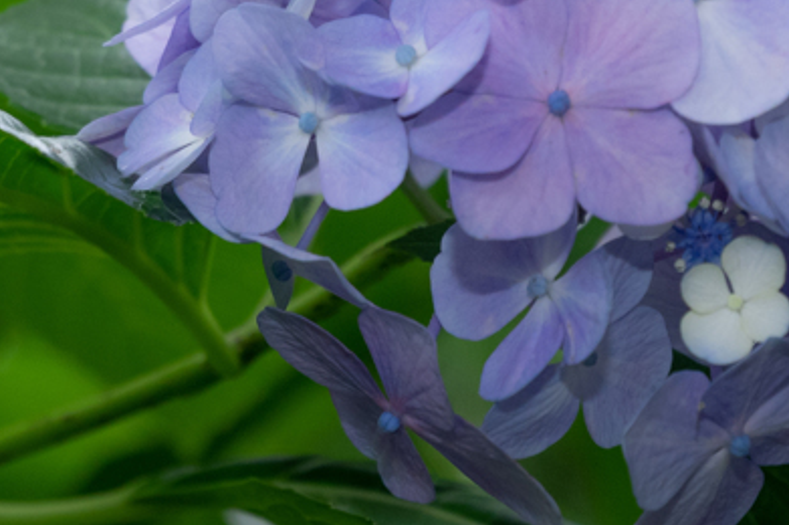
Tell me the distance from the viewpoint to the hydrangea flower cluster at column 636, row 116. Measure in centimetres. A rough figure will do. 33cm.
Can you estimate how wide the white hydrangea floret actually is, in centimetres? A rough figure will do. 2cm.
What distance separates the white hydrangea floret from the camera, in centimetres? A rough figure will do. 33cm.
